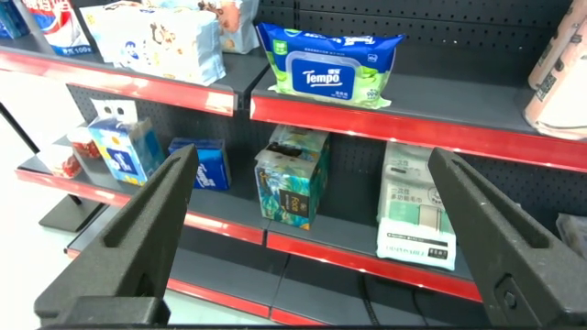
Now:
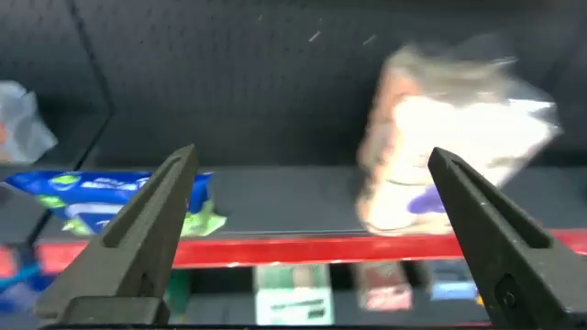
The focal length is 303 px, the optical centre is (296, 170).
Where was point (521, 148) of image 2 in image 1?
out of view
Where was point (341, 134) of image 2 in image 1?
[505, 66]
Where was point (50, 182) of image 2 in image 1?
[284, 30]
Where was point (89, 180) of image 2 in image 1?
[308, 32]
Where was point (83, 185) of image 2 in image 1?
[304, 34]
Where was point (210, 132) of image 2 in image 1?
hidden
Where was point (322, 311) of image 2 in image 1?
[445, 255]
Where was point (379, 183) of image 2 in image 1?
[567, 68]
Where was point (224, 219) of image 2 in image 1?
[389, 102]
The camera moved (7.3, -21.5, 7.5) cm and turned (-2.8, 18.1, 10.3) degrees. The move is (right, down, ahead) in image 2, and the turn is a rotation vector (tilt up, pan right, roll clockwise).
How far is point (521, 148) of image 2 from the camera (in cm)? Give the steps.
Match in image 1: out of view, so can't triangulate
Depth ≈ 31.4 cm
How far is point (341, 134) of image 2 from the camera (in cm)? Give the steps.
Match in image 1: (505, 66)
Lens distortion: small
With the camera's turn undone = (505, 66) rotated by (2.8, -18.1, -10.3) degrees = (369, 41)
Disparity in y = 41 - 134 = -93 px
Pixels from centre = 41 - 170 = -129 px
Depth = (focal length * move down - pixels from centre * move ahead) / disparity = (303 * (-21.5) - (-129) * 7.5) / (-93) = (-6514.5 - (-967.5)) / (-93) = -5547 / (-93) = 59.6 cm
